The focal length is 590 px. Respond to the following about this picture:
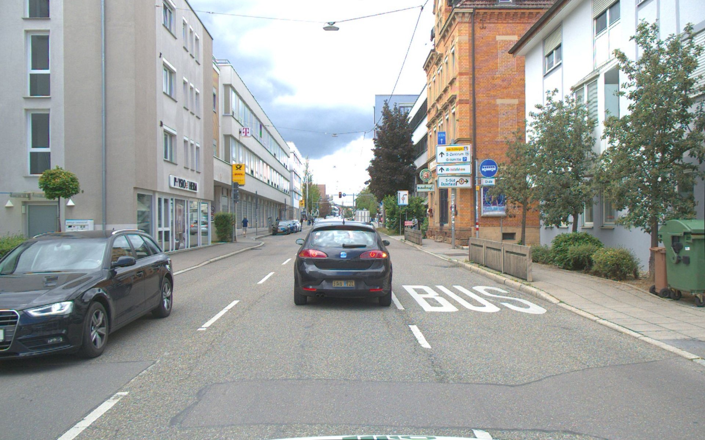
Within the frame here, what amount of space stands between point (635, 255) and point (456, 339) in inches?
419

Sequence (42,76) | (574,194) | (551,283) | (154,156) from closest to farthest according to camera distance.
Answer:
(551,283) → (574,194) → (42,76) → (154,156)

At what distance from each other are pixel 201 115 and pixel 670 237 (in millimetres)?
25976

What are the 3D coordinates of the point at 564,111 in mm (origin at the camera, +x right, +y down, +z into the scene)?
(6467, -3153, 18612)

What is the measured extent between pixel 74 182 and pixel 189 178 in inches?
411

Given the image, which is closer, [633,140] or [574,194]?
[633,140]

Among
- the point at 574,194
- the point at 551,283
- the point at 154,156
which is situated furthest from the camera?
the point at 154,156

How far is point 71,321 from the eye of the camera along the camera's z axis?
6.92 meters

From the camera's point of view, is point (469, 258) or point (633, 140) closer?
point (633, 140)

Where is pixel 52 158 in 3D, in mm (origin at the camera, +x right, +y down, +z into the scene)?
(-11030, -1980, 21396)

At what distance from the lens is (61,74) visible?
2145cm

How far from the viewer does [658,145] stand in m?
12.3

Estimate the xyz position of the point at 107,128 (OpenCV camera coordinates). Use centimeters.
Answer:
(-918, -307, 2171)

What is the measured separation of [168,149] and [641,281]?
67.1ft

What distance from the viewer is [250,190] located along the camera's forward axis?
5779 cm

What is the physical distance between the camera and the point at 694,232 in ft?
33.5

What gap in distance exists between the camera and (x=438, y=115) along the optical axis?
3616cm

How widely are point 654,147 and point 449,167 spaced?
17.9 metres

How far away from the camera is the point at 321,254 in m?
9.82

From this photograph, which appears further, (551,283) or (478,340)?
(551,283)

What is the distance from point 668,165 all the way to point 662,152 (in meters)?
0.43

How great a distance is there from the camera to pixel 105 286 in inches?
296

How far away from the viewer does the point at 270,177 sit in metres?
75.2
